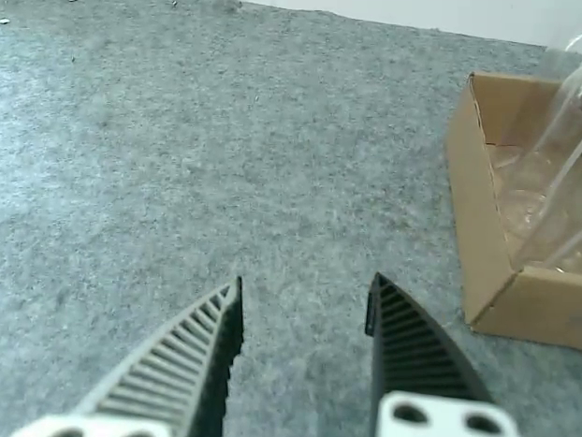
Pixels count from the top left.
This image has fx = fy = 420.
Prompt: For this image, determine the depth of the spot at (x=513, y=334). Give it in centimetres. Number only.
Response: 20.4

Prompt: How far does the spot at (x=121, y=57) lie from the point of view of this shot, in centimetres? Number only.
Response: 33.6

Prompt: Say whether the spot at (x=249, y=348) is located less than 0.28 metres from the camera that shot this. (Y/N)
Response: Y

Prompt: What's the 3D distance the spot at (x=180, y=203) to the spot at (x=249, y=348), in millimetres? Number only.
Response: 97

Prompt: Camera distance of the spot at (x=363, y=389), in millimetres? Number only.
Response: 190

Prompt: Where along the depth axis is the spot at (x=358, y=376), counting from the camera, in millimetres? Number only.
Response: 194

